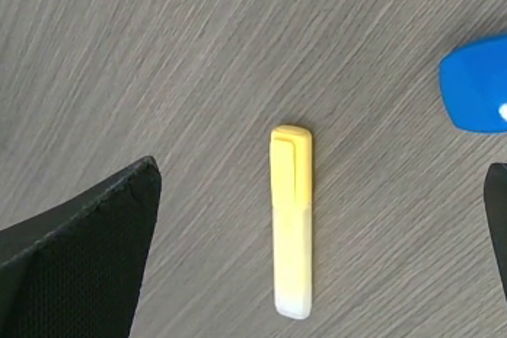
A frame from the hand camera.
Give me the width of the yellow marker at (292, 144), please.
Answer: 2.2 centimetres
